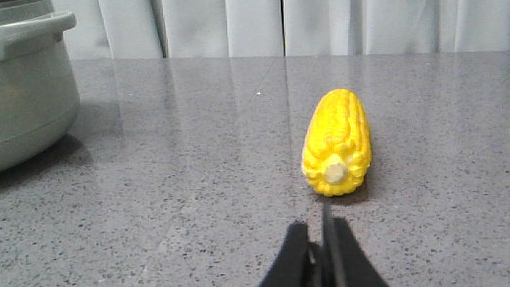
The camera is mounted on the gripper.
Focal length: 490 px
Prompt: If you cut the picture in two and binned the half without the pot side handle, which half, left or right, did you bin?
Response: right

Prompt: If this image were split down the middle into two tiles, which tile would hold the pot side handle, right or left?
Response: left

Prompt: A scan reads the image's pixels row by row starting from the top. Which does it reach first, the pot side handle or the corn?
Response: the pot side handle

